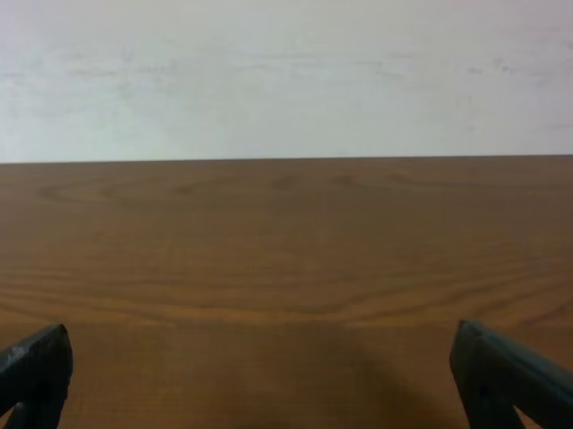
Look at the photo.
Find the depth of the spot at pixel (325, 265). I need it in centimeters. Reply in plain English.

The distance between the lens and the spot at pixel (325, 265) is 38.7 centimeters.

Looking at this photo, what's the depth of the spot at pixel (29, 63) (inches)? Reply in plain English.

The estimated depth of the spot at pixel (29, 63) from the camera is 20.7 inches.

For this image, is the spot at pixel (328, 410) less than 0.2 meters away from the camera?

nope

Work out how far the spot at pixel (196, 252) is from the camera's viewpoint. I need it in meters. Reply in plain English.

The z-distance from the camera to the spot at pixel (196, 252) is 0.401 meters.

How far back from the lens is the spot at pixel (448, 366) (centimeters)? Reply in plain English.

Seen from the camera, the spot at pixel (448, 366) lies at a depth of 29.0 centimeters.

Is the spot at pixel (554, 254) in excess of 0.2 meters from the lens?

yep

